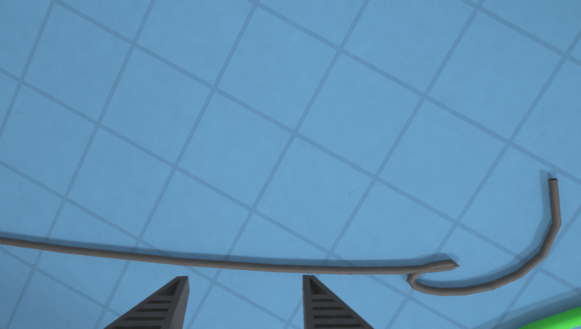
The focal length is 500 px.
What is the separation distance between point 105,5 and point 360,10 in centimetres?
10.8

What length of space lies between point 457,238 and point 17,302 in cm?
21.1

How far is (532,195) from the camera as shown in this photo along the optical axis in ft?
0.684

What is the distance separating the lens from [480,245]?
0.704 feet

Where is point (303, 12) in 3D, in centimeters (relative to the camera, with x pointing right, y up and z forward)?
(0.5, 6.2, 20.5)

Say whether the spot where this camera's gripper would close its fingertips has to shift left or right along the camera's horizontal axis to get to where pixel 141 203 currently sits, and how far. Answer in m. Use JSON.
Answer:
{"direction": "left", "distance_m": 0.057}

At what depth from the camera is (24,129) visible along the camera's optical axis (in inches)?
9.00

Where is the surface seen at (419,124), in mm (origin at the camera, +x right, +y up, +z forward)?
(54, 17, 208)

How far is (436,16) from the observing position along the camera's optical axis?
0.200m

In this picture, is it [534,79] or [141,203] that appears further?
[141,203]

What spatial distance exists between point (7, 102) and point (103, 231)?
0.073 meters

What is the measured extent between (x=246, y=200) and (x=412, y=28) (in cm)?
10.1

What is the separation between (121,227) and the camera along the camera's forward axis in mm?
232

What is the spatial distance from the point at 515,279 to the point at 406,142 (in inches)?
2.93

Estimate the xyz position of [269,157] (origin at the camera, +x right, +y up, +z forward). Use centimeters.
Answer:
(-0.9, 0.3, 21.8)

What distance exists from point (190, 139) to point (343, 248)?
3.27 inches

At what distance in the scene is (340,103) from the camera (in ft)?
0.690

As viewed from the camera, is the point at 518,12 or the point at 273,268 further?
the point at 273,268

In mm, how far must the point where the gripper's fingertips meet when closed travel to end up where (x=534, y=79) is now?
145

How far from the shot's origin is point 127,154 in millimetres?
225

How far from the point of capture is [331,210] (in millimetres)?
219

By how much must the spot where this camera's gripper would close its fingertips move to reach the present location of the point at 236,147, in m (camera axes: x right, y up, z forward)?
(-0.012, 0.038, 0.089)

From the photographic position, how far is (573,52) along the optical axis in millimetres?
196
